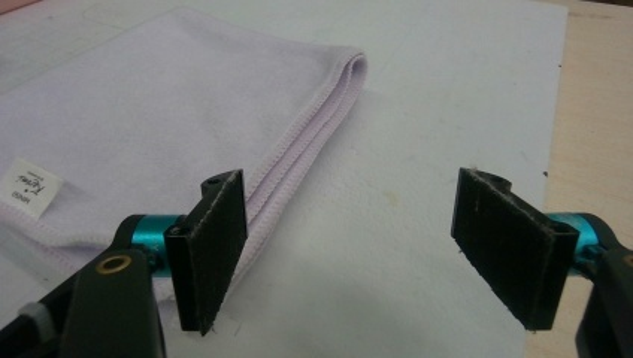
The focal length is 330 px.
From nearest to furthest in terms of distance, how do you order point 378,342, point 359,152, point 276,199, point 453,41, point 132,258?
point 132,258
point 378,342
point 276,199
point 359,152
point 453,41

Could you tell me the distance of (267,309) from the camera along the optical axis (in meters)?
0.138

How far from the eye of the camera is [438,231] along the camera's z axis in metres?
0.159

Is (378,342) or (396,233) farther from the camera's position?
(396,233)

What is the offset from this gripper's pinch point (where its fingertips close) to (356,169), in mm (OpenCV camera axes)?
(14, -12, 76)

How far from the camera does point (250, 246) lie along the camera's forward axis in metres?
0.155

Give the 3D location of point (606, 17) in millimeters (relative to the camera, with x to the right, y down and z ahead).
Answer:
(308, -171, 343)

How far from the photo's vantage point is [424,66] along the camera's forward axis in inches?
10.14

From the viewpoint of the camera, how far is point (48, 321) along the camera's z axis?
58 millimetres

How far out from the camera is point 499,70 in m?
0.249

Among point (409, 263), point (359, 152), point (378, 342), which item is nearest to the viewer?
point (378, 342)

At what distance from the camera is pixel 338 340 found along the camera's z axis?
0.129 metres

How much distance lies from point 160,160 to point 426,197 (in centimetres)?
15.7

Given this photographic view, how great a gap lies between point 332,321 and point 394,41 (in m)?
0.244

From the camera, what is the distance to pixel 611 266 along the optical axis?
0.061 metres

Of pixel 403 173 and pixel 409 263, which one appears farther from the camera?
pixel 403 173

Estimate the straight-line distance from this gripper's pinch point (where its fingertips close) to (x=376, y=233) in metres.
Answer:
0.056

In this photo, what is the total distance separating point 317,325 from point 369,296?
2.6 cm

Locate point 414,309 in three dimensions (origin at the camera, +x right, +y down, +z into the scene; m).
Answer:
(0.041, 0.055, 0.136)

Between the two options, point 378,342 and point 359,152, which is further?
point 359,152

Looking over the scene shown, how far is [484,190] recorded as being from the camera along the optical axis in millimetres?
85

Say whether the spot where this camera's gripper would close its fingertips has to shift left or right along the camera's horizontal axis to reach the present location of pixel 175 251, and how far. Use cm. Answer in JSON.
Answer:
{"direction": "left", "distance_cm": 3.7}

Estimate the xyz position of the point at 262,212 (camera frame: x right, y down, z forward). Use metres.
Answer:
(-0.028, 0.017, 0.167)

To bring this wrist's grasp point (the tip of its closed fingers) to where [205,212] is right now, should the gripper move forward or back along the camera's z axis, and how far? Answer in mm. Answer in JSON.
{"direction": "back", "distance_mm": 38}

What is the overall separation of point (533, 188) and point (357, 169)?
9.6cm

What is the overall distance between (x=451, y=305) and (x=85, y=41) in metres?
0.383

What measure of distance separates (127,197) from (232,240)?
0.123 metres
